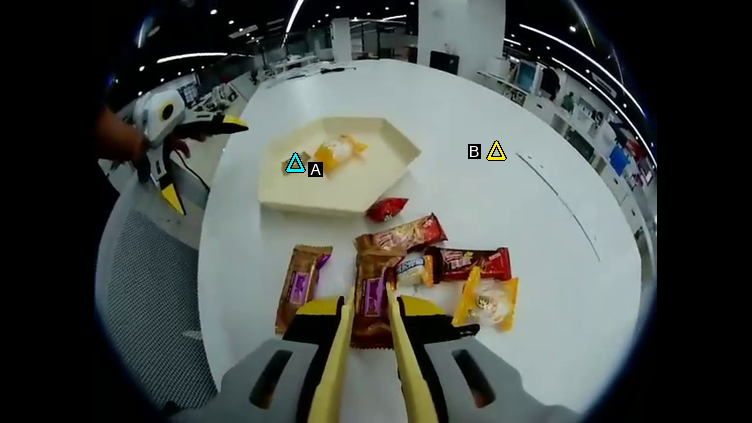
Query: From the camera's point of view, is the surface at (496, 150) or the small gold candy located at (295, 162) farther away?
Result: surface at (496, 150)
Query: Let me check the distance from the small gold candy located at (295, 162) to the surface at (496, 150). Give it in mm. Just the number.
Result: 356
